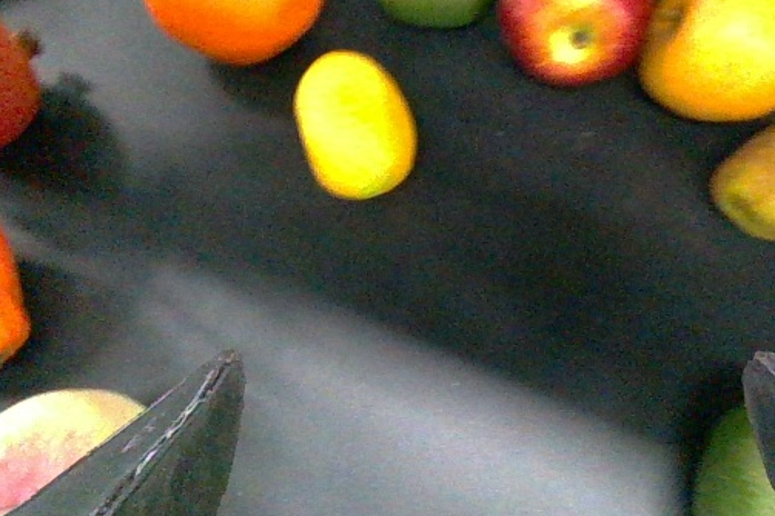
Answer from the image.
Need to align with the pink-yellow fruit: what's my horizontal and vertical correction? Use centimetres. A rough figure will do. Leave out the unit. Count right and down as positive. (-16, 11)
Depth to the lemon, please. Use centimetres. A rough figure will do. Leave out the unit. 30
Tell me whether the lemon sits left of the fingers. Yes or no? Yes
